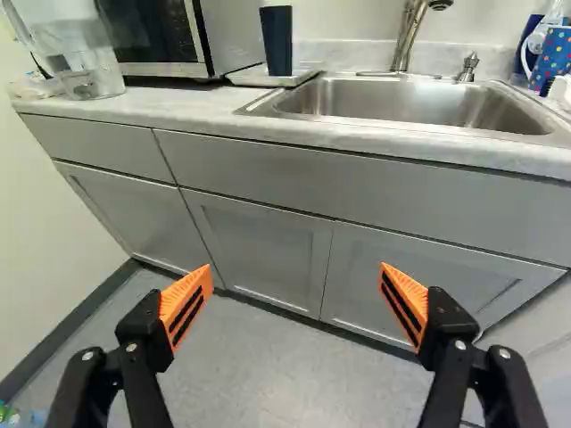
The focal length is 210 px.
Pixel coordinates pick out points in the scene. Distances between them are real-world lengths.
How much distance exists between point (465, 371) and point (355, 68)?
890 mm

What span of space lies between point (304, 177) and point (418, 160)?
196 millimetres

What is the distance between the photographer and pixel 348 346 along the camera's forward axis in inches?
30.83

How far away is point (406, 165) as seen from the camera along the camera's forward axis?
1.115 feet

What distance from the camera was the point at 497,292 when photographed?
430mm

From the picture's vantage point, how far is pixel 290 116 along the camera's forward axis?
39.9cm

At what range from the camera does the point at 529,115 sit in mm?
386

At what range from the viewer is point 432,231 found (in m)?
0.40

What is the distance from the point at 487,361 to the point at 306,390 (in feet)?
2.48

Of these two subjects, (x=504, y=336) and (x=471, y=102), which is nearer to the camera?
(x=504, y=336)

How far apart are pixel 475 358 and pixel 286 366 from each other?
0.77 m

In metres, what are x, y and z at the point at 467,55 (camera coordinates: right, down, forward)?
(0.517, -0.497, 0.611)

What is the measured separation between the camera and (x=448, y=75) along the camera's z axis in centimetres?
64.2

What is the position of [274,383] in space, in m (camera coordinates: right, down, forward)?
(-0.063, 0.531, 0.696)

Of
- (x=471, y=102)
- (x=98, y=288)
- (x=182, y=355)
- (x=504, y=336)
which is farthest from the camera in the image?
(x=98, y=288)

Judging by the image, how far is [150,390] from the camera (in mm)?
87

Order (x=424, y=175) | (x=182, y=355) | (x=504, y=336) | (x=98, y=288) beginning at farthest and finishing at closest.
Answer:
(x=98, y=288), (x=182, y=355), (x=504, y=336), (x=424, y=175)

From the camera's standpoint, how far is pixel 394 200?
0.38m

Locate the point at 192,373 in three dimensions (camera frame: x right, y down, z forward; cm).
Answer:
(-34.4, 51.3, 71.8)

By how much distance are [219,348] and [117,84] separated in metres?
0.87

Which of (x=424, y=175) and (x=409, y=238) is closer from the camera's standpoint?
(x=424, y=175)

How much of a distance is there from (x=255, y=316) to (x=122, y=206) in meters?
0.64

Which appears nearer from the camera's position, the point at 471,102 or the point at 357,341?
the point at 471,102
